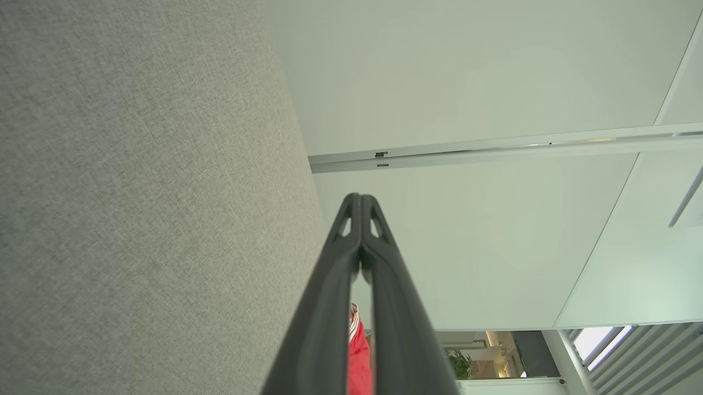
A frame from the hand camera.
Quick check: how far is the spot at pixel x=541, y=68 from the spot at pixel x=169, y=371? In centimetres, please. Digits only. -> 79.1
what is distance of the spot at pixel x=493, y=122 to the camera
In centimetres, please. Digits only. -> 65.0
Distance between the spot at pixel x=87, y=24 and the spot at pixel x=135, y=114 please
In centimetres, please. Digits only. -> 4.5
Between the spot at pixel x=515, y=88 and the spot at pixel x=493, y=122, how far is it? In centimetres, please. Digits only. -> 8.8
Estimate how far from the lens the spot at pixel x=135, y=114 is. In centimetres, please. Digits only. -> 14.3
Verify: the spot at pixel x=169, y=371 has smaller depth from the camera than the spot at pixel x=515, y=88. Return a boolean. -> true
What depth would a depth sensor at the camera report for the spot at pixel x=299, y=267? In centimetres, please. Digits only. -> 35.6
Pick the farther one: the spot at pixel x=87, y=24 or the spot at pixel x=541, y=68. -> spot at pixel x=541, y=68
